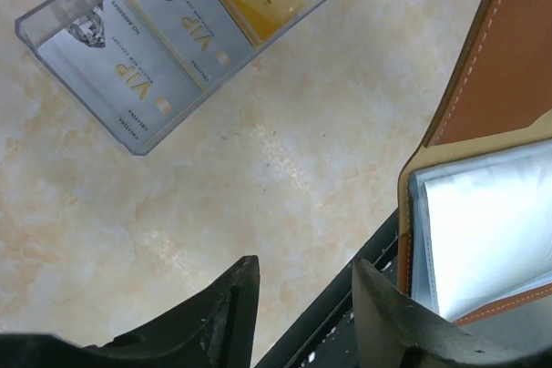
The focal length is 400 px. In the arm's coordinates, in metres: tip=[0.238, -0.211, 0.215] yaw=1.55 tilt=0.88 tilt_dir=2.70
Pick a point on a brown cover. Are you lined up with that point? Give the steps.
Brown cover: at (541, 43)
Where the gripper would land if it went straight down: (194, 222)
Gap right in the picture ≈ 0.041 m
Gap up in the picture ≈ 0.070 m
Picture right, in the arm's axes = (cos(yaw), sin(yaw)) = (cos(1.55), sin(1.55)) = (0.021, 1.000)
Picture up, in the arm's axes = (-sin(yaw), cos(yaw)) = (-1.000, 0.021)
Move = gap right · picture right + gap up · picture up = 0.041 · (0.021, 1.000) + 0.070 · (-1.000, 0.021) = (-0.069, 0.042) m
Goal = tip + move = (0.238, -0.211) + (-0.069, 0.042) = (0.169, -0.169) m
Length of the move = √((-0.069)² + 0.042²) = 0.081 m
Lined up (within 0.02 m)? 0.081 ≥ 0.02, so no
